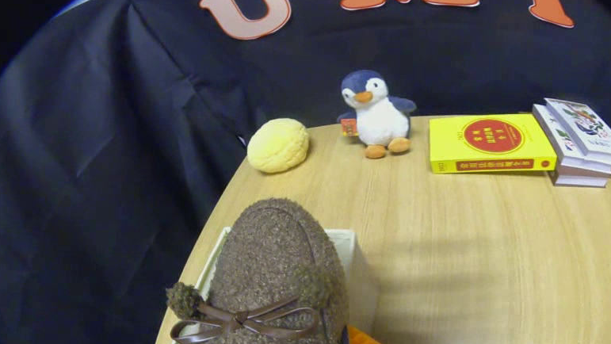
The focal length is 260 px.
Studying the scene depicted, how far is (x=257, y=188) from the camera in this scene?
2.318 feet

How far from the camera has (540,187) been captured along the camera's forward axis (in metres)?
0.362

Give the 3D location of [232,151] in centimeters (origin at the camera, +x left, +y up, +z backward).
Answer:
(34.6, 12.1, -121.0)

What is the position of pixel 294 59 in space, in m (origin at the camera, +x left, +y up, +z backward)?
(0.047, 0.448, -0.819)

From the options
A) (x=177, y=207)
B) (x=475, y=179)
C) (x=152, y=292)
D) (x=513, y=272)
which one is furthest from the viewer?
(x=177, y=207)

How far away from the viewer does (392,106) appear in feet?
1.883

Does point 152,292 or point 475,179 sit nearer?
point 475,179

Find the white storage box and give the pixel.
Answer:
(364, 277)

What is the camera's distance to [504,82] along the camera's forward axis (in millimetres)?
530

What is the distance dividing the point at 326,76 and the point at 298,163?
0.371m

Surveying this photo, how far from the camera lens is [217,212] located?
27.84 inches

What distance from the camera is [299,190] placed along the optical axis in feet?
2.073

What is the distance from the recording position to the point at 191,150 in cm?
106.3

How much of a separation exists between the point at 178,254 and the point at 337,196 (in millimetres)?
801

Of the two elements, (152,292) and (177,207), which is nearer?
(152,292)

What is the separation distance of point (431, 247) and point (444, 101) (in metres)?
0.535

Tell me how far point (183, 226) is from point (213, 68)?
0.780 metres

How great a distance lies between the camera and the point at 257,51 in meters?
0.847
